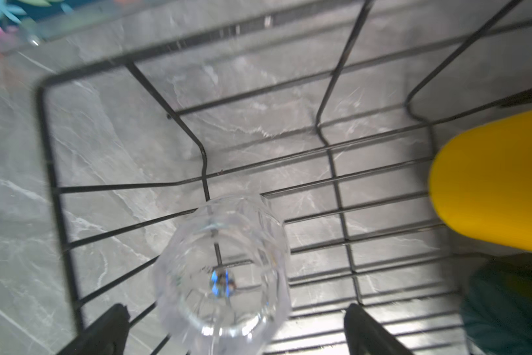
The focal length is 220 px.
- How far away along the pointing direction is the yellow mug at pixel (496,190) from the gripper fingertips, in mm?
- Roughly 45 millimeters.
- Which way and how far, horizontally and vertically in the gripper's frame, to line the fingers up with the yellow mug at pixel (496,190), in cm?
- You'd move 14.4 centimeters to the right and 3.4 centimeters up.
